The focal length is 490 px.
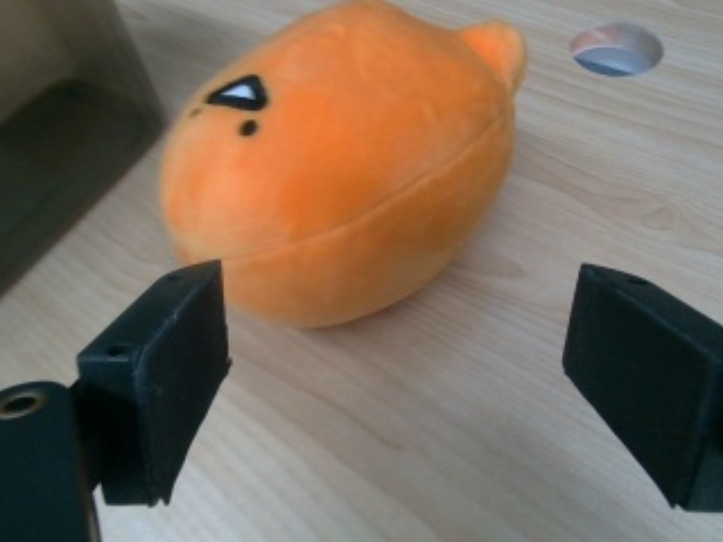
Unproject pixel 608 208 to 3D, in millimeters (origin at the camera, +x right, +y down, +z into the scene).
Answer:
(117, -29, 234)

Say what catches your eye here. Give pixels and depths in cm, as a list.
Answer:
- plush (344, 170): 14.5 cm

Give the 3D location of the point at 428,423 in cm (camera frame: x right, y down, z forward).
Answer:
(2.6, 6.0, 19.4)

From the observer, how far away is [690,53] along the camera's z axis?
11.04 inches

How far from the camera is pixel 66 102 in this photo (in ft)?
1.09

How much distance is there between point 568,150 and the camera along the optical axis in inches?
10.07

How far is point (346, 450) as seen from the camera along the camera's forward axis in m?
0.19

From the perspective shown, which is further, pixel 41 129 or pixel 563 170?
pixel 41 129

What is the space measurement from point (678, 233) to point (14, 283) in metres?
0.33

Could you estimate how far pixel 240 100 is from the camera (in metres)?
0.15

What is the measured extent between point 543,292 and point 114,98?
0.981ft

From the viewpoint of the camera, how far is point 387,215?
15.1 centimetres

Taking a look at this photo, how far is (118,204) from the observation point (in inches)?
10.89

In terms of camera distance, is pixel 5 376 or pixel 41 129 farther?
pixel 41 129

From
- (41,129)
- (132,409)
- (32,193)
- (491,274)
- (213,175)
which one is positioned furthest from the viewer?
(41,129)

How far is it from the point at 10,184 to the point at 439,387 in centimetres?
28.7

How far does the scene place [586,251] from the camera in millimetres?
224

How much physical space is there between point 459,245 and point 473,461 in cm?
8.2
